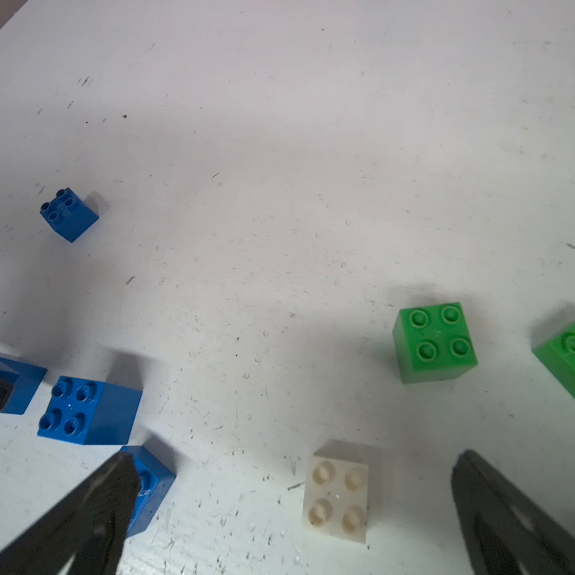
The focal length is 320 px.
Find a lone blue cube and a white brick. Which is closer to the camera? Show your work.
Lone blue cube: pixel (68, 214), depth ≈ 27.5 cm
White brick: pixel (337, 498), depth ≈ 16.1 cm
Comparison: 16.1 < 27.5
Closer: white brick
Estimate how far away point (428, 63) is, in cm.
30.3
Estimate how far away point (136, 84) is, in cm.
36.8
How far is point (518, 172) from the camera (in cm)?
24.1
